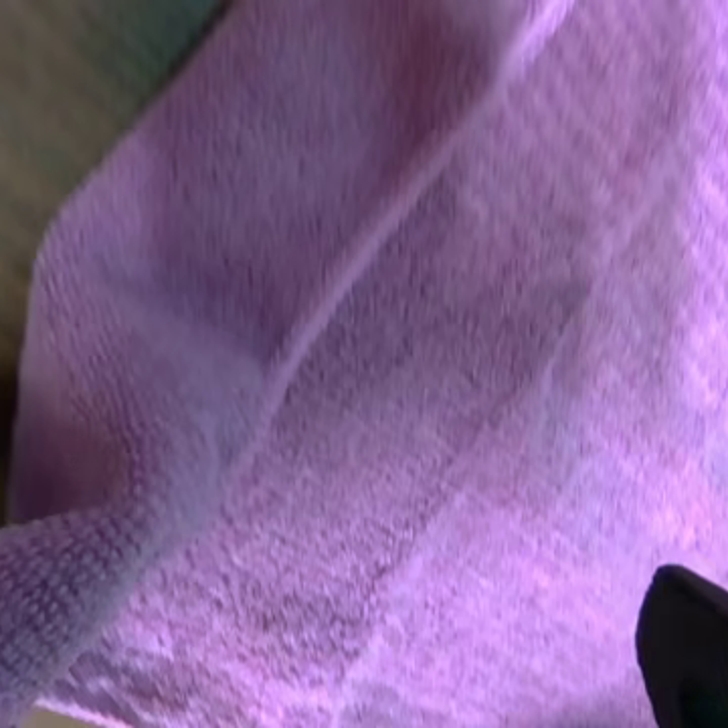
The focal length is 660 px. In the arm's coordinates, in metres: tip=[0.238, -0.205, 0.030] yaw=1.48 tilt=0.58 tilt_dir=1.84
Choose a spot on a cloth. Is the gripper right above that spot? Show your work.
Cloth: pixel (500, 263)
Going straight down, the gripper lands at: (226, 498)
Error right in the picture ≈ 0.068 m
Error up in the picture ≈ 0.041 m
Picture right, in the arm's axes = (cos(yaw), sin(yaw)) = (cos(1.48), sin(1.48)) = (0.091, 0.996)
Picture up, in the arm's axes = (-sin(yaw), cos(yaw)) = (-0.996, 0.091)
Move = error right × picture right + error up × picture up = 0.068 × (0.091, 0.996) + 0.041 × (-0.996, 0.091) = (-0.035, 0.071) m
Target = tip + move = (0.238, -0.205) + (-0.035, 0.071) = (0.203, -0.134) m
Distance to move = √((-0.035)² + 0.071²) = 0.079 m
Lined up (within 0.02 m)? 0.079 ≥ 0.02, so no
